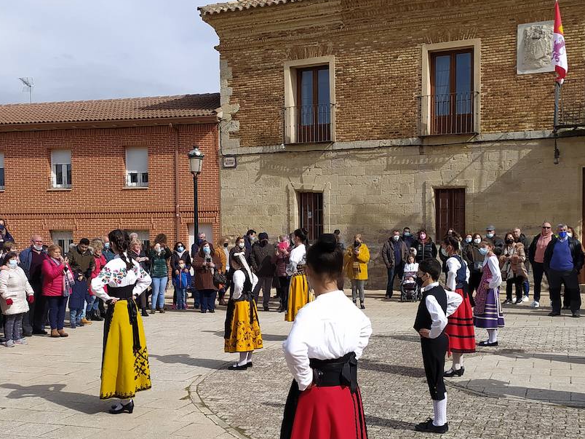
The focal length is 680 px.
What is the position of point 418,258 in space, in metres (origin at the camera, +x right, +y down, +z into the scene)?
(3.02, 0.94, 16.46)

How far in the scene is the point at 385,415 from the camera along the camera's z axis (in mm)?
6549

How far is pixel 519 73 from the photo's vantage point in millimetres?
17234

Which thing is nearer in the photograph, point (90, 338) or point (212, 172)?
point (90, 338)

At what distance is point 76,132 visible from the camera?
865 inches

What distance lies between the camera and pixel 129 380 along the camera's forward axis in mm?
6541

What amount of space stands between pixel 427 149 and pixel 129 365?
13.1 meters

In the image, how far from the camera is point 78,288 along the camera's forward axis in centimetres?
1319

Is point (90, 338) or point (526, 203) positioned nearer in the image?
point (90, 338)

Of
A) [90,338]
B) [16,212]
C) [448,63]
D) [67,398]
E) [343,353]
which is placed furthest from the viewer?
[16,212]

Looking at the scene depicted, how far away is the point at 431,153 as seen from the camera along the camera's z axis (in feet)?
59.4

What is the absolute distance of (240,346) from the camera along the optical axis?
8683mm

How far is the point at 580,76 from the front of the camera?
54.8 feet

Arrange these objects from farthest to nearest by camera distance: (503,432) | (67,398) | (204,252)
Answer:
(204,252)
(67,398)
(503,432)

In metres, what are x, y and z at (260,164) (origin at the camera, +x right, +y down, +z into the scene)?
(-0.92, -1.57, 19.94)

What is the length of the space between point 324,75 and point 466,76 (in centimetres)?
392

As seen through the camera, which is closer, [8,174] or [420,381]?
[420,381]

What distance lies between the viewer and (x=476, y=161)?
17.6 meters

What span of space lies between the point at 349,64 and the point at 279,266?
22.1 feet

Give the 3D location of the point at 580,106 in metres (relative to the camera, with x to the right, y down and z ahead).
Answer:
(6.88, -2.68, 16.64)

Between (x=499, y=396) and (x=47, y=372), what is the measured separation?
5604 mm

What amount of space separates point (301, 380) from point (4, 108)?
2437 centimetres

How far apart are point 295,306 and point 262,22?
11749 millimetres
